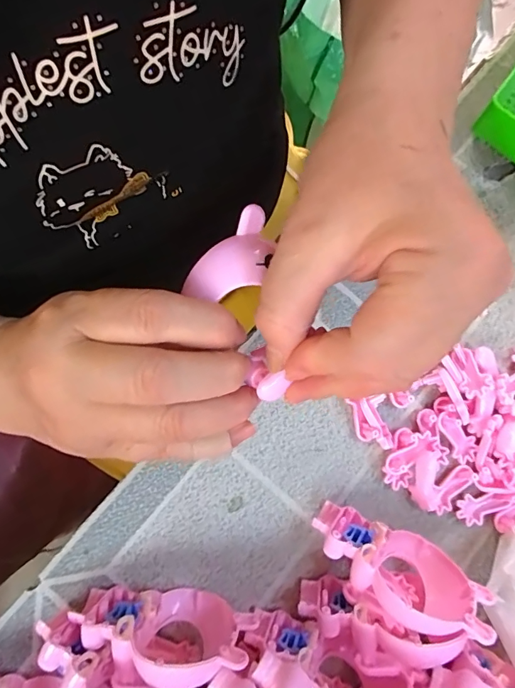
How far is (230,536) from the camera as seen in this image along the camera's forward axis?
0.900 feet

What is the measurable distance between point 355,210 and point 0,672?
1.053 feet

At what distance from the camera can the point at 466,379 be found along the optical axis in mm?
286

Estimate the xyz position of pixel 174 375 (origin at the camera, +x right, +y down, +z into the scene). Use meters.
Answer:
(-0.030, 0.011, 0.149)

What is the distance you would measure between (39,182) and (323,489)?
0.240 meters

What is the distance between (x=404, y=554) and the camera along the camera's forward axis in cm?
26.9

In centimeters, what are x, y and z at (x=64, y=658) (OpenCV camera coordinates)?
(-10.5, 17.0, 22.7)

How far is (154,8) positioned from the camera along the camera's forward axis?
153 mm

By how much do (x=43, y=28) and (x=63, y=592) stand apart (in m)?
0.291

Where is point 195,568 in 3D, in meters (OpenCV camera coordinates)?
(-0.040, 0.145, 0.270)

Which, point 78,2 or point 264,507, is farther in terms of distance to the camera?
point 264,507

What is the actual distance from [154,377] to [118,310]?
3.0cm

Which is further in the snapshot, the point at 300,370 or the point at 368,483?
the point at 368,483

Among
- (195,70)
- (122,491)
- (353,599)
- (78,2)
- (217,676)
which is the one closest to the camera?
(78,2)

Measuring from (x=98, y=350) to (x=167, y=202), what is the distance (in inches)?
5.57

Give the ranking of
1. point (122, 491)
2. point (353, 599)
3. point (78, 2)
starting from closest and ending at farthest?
1. point (78, 2)
2. point (353, 599)
3. point (122, 491)

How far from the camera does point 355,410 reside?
286 mm

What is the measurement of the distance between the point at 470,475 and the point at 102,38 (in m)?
0.310

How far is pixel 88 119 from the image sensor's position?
0.562 ft

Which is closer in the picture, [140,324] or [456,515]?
[140,324]

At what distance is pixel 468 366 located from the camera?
29.0 centimetres

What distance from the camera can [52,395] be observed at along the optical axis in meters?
0.163

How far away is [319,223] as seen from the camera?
140 mm
